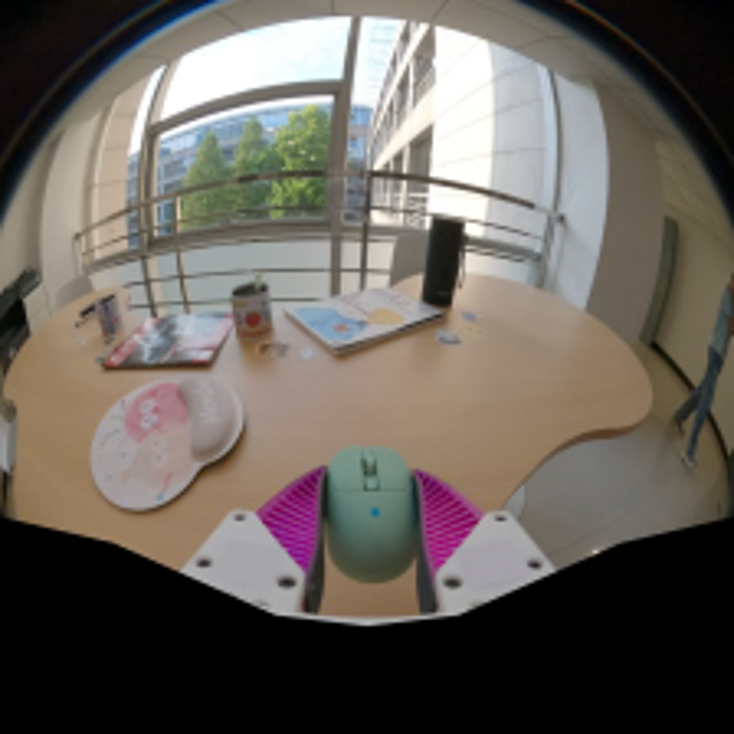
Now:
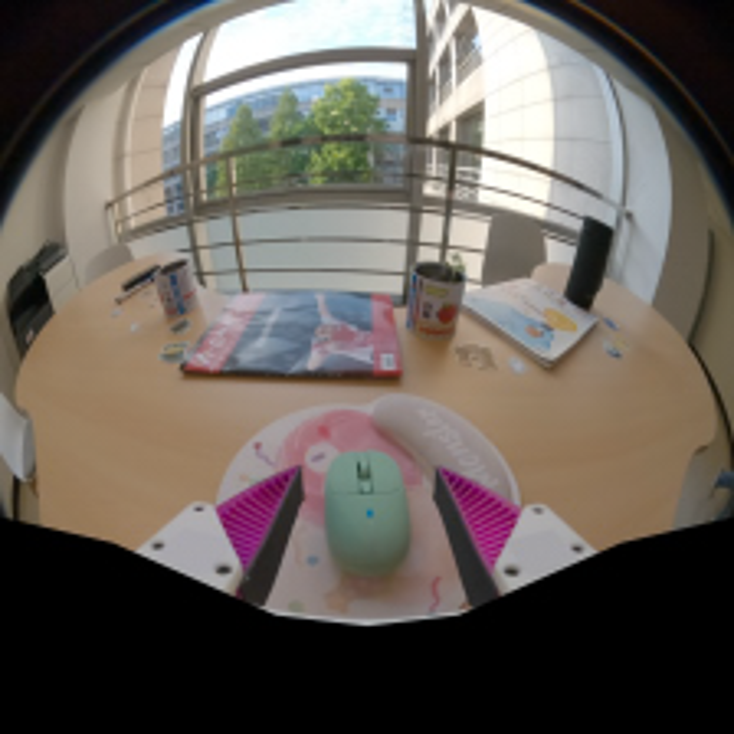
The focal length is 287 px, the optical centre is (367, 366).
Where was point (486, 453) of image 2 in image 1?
[225, 404]
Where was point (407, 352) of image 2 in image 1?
[227, 349]
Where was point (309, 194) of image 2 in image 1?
[244, 230]
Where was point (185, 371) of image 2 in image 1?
[104, 367]
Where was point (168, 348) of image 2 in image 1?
[99, 354]
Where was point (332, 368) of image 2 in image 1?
[172, 360]
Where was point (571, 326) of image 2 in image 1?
[398, 320]
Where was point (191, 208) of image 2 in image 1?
[145, 243]
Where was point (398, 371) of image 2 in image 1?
[209, 361]
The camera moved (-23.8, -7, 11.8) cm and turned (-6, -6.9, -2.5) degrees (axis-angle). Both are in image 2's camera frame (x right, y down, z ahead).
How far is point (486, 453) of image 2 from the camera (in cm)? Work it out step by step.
In image 1: (225, 404)
Lens distortion: too large to triangulate
Estimated depth ≈ 22.3 cm
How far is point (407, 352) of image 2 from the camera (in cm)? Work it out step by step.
In image 1: (227, 349)
Lens distortion: too large to triangulate
Estimated depth ≈ 36.0 cm
